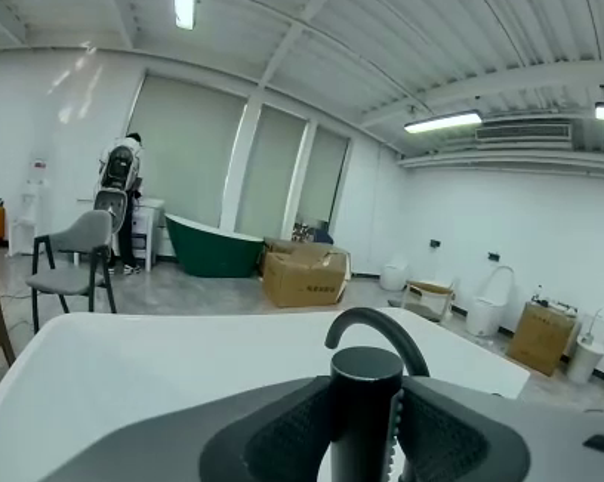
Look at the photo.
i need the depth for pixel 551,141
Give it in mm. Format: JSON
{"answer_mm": 1585}
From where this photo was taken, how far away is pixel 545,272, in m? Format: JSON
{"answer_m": 1.875}
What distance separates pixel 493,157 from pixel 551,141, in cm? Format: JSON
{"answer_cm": 90.4}
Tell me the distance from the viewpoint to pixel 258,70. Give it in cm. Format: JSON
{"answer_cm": 302.2}
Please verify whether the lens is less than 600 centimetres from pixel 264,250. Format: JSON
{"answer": true}
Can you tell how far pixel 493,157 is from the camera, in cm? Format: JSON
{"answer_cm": 247.1}
